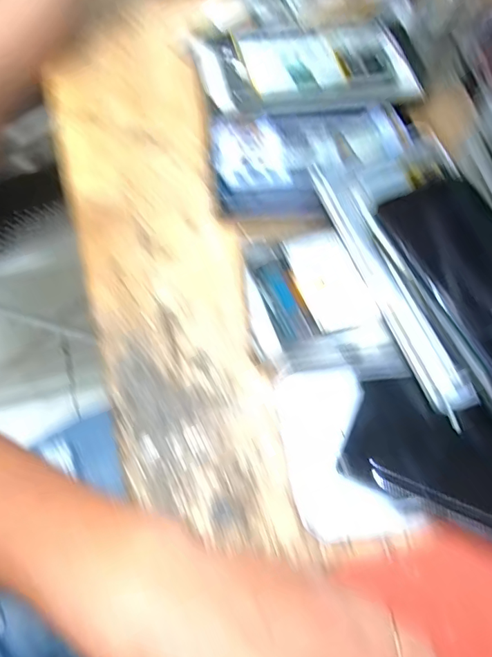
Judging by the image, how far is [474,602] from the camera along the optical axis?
0.256 m

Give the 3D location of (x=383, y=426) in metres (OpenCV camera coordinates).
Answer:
(0.086, 0.061, 0.293)

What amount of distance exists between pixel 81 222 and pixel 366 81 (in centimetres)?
26.7

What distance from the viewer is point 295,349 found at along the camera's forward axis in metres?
0.306

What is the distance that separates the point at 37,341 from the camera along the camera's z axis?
3.453 ft

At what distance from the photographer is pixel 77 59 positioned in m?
0.439

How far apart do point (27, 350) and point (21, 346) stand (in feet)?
0.068

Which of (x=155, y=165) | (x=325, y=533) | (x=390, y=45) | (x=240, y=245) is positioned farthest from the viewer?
(x=390, y=45)

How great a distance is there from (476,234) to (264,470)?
220mm

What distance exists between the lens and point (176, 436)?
0.292 m

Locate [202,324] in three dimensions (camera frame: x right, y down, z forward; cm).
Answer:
(-3.0, -0.3, 32.7)

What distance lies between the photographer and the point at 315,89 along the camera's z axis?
39.8 centimetres

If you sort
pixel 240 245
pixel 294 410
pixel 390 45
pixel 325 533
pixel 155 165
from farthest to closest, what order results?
1. pixel 390 45
2. pixel 155 165
3. pixel 240 245
4. pixel 294 410
5. pixel 325 533

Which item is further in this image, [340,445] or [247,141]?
[247,141]

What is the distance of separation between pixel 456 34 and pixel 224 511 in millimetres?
452

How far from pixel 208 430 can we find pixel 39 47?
0.369m

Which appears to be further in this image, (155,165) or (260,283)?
(155,165)

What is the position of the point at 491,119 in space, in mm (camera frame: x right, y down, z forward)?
(160, -136, 306)

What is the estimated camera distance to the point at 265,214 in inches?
13.85

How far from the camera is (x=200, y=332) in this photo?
1.061ft

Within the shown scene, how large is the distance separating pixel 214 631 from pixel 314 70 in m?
0.412

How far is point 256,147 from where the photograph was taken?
0.370 metres

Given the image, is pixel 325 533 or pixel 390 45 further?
pixel 390 45
